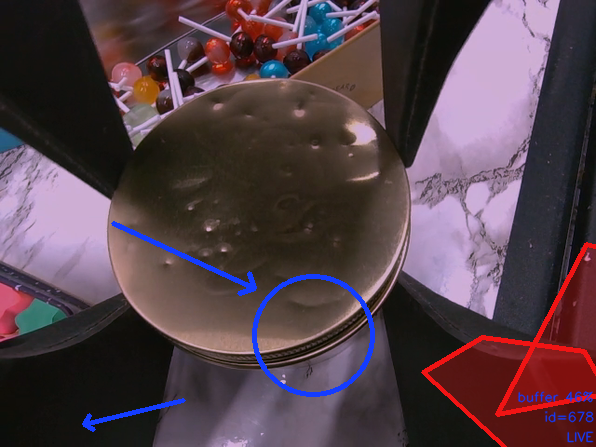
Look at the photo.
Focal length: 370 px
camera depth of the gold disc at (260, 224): 93 millimetres
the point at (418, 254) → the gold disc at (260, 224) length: 89 millimetres
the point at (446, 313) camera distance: 93 millimetres
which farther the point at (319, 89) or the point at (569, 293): the point at (569, 293)
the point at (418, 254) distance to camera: 157 millimetres
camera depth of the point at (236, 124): 106 millimetres
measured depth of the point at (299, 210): 94 millimetres
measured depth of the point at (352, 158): 98 millimetres
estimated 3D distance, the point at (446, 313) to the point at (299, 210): 46 millimetres
